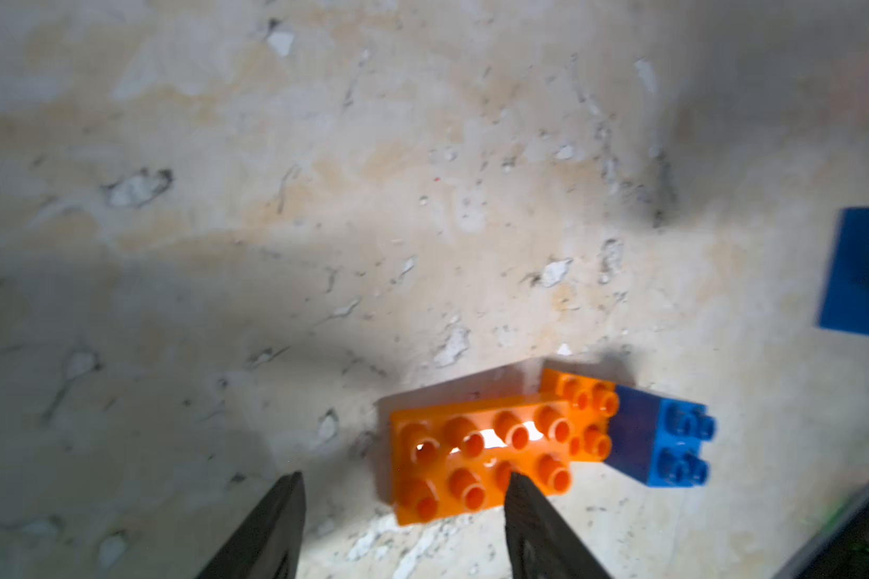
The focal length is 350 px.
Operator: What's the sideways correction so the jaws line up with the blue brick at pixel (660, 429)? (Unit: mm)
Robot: 87 millimetres right, roughly.
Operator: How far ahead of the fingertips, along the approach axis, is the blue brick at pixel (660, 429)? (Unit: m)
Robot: Approx. 0.027 metres.
